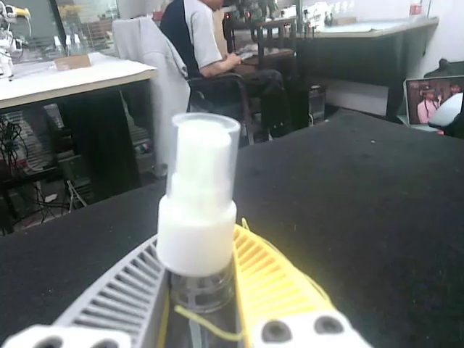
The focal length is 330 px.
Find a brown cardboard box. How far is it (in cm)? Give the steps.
Location: (75, 61)
Edge pixels: (56, 65), (89, 60)
Apparent span = √((89 − 56)² + (65 − 60)²) = 33 px
Real span ≈ 9.8 cm
Depth = focal length × real span ÷ apparent span = 330 × 9.8 ÷ 33 = 98.0 cm
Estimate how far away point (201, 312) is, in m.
0.102
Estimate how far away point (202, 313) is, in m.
0.102
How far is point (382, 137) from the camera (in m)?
0.436
